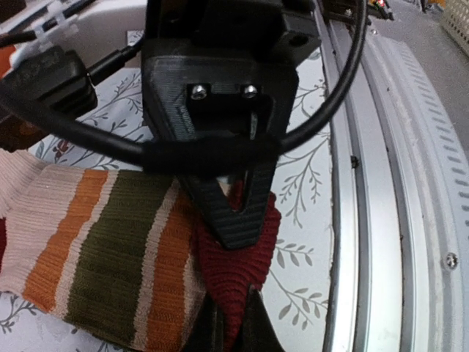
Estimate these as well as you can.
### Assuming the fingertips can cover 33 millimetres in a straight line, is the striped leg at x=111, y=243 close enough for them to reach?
No.

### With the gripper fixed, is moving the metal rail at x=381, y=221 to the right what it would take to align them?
No.

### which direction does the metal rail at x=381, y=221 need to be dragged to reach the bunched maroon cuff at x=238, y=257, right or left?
Left.

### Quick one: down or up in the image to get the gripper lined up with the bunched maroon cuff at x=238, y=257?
Up.

